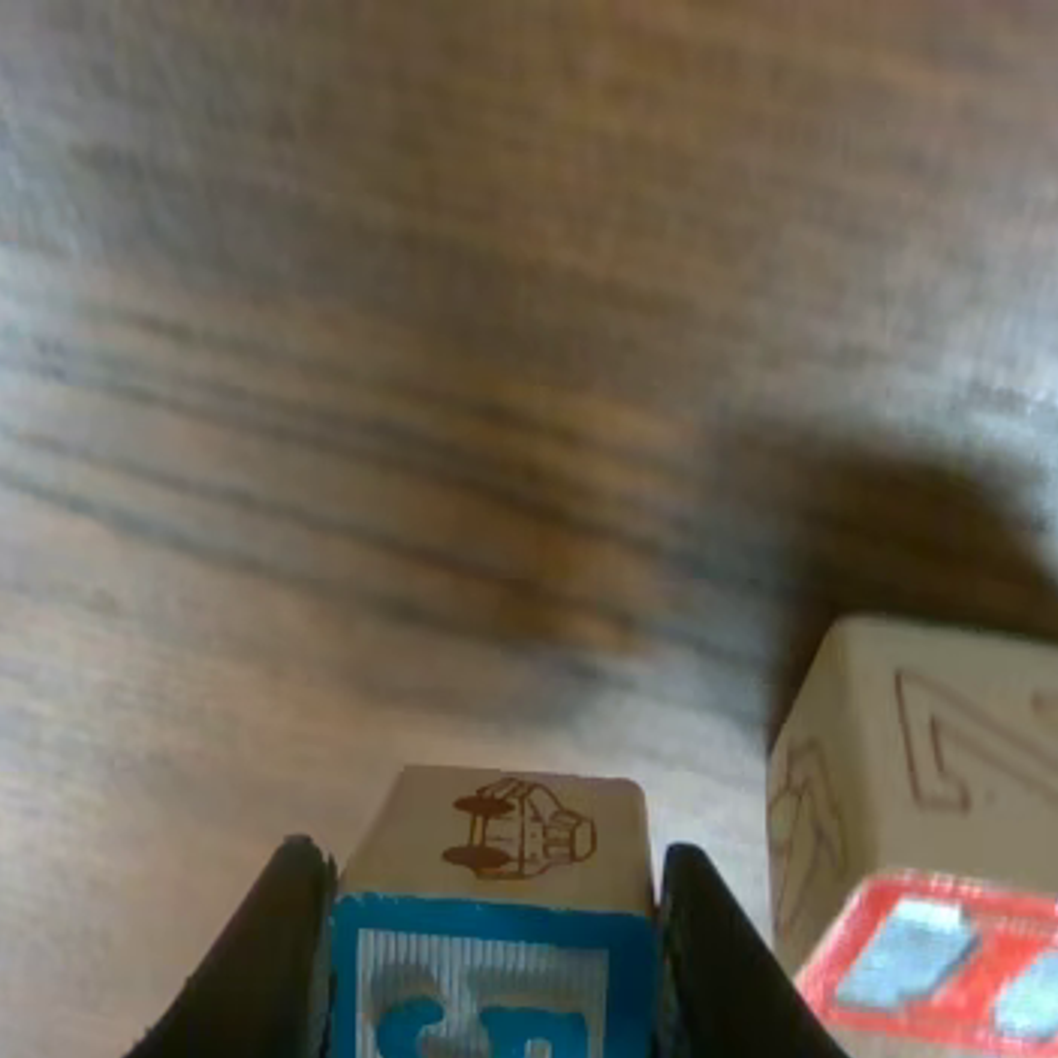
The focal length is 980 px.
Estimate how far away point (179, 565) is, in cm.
11.5
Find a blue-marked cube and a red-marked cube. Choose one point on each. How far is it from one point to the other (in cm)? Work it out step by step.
Blue-marked cube: at (498, 941), depth ≈ 7.8 cm
Red-marked cube: at (993, 830), depth ≈ 8.5 cm
Offset in the image plane ≈ 4.4 cm
Depth offset = 8.5 - 7.8 = 0.7 cm
Straight-line distance = √(offset in the image plane² + depth offset²) = √(4.4² + 0.7²) = 4.5 cm
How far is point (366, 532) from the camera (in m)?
0.106
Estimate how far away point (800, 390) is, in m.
0.086
